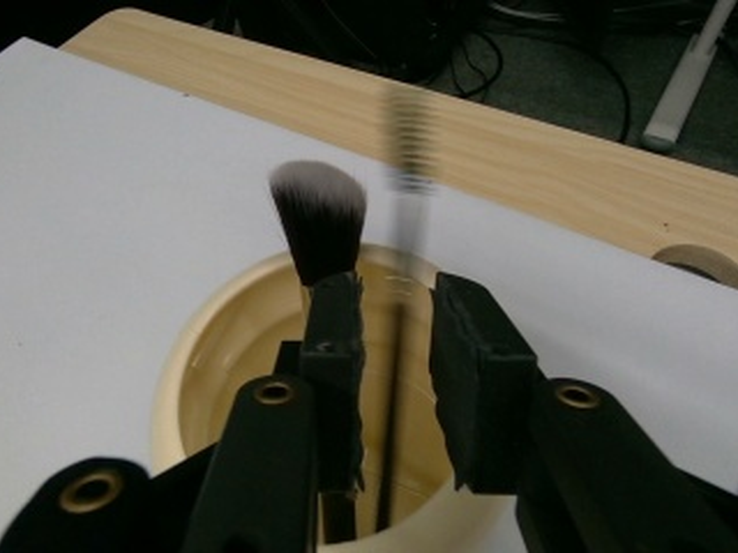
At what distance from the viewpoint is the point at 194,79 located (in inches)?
16.09

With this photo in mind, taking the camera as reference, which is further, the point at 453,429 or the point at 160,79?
the point at 160,79

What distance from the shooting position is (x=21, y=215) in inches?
12.33

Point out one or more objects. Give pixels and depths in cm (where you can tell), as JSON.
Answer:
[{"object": "thin wand", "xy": [400, 346]}, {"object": "makeup brush", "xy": [319, 217], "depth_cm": 13.2}]

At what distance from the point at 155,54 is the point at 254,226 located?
257 mm

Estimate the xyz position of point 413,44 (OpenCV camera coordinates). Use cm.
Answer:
(11.8, -61.7, 133.7)

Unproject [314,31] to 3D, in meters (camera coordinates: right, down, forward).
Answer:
(-0.141, -0.637, 1.290)

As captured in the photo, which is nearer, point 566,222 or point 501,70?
point 566,222

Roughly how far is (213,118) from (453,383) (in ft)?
1.03

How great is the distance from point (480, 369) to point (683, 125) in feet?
4.75

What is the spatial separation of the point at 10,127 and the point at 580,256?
1.326ft

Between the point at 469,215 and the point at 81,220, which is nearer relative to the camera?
the point at 469,215

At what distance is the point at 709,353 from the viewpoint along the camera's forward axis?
224 millimetres

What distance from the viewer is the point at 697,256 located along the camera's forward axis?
27.9 cm

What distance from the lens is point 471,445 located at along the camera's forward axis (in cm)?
7.8

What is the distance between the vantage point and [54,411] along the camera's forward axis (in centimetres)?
23.7

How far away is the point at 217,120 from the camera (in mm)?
342

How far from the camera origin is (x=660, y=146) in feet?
3.94
